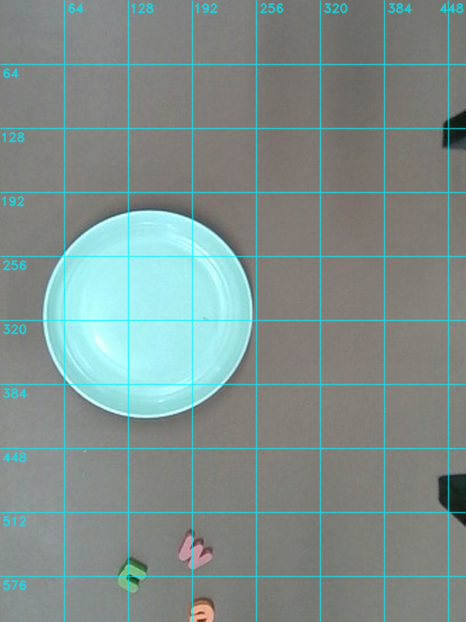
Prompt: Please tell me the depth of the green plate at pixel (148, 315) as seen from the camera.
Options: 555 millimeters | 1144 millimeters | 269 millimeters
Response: 555 millimeters

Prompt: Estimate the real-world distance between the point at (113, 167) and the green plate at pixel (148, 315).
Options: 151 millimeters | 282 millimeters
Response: 151 millimeters

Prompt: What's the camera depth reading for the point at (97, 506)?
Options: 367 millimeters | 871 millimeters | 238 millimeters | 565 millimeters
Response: 565 millimeters

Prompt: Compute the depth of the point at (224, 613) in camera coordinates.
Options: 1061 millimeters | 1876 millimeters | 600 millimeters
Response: 600 millimeters

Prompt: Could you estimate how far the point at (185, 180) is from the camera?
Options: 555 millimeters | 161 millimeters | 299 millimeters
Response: 555 millimeters

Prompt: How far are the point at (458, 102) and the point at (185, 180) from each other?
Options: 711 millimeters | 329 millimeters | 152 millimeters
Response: 329 millimeters

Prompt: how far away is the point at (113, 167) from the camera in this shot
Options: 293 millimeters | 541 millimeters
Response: 541 millimeters

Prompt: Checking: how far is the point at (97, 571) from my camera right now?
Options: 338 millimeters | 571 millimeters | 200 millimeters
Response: 571 millimeters

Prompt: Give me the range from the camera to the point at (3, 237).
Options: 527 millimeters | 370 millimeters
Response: 527 millimeters

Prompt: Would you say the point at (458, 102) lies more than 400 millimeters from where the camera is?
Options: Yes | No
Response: Yes

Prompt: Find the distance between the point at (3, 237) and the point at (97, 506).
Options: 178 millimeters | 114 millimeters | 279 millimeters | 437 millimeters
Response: 279 millimeters

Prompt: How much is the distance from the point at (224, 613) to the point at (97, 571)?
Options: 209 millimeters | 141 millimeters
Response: 141 millimeters

